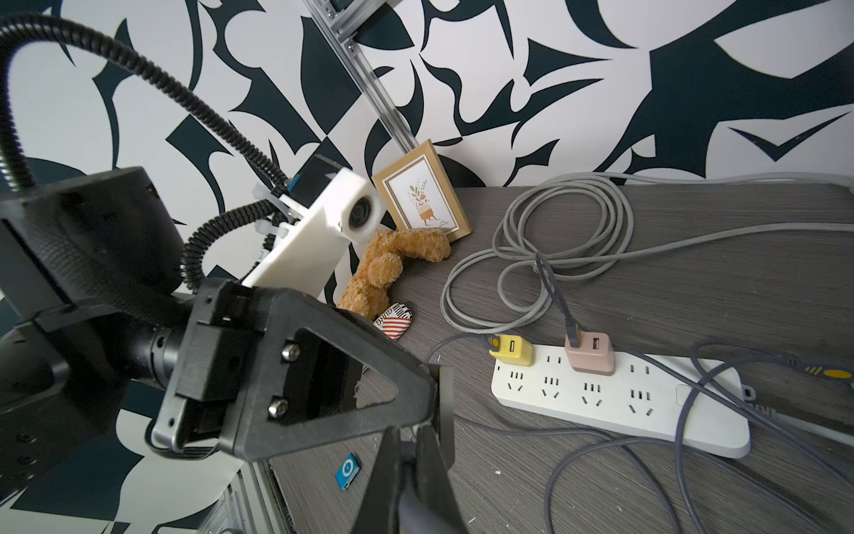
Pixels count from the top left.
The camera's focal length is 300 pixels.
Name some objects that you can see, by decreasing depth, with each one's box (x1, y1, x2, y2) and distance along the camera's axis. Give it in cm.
- wooden picture frame: [373, 140, 471, 242], 61.9 cm
- brown plush toy: [338, 229, 451, 320], 58.8 cm
- red striped object: [374, 303, 412, 340], 57.1 cm
- coiled gray cable: [440, 173, 854, 334], 42.8 cm
- yellow usb charger: [487, 335, 533, 366], 35.4 cm
- pink usb charger: [564, 331, 615, 376], 30.1 cm
- white power strip: [491, 345, 750, 458], 30.0 cm

